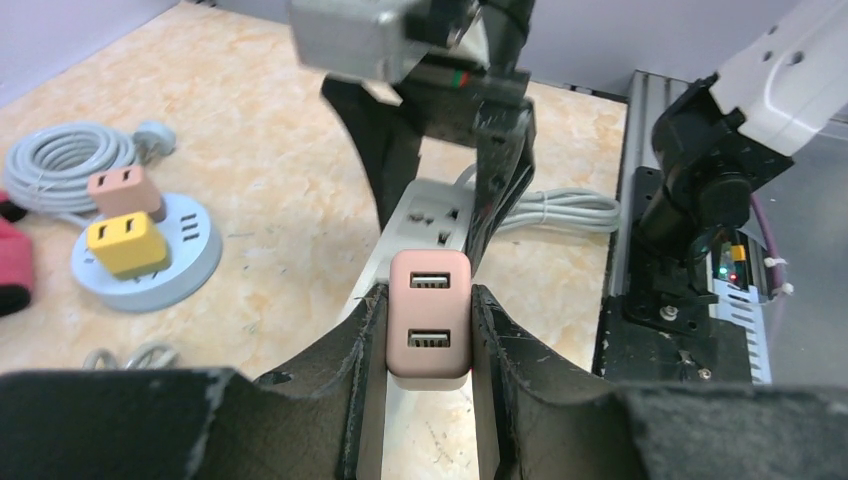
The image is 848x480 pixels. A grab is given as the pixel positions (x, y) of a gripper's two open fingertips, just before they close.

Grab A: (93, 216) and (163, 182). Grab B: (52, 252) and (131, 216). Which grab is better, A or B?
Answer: A

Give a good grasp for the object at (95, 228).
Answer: [[83, 228], [176, 181]]

